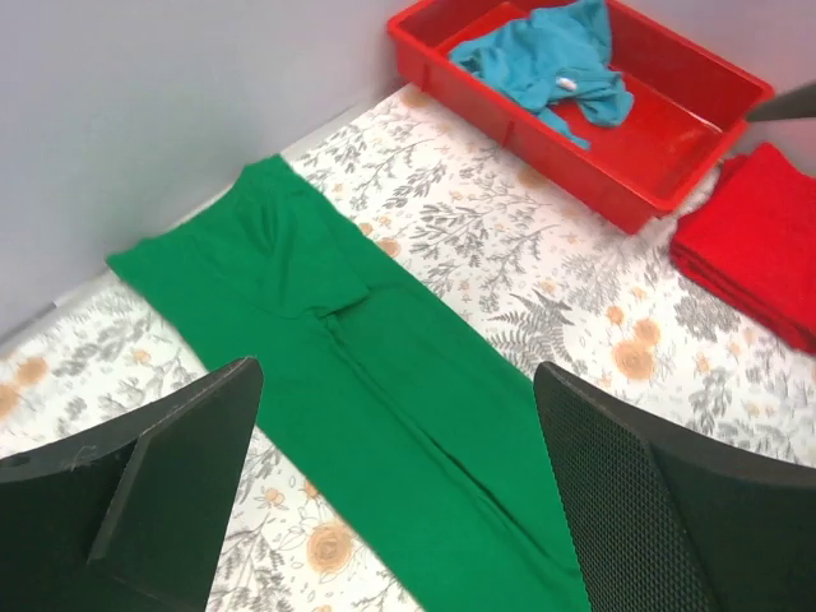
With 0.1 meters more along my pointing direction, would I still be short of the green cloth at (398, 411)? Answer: Yes
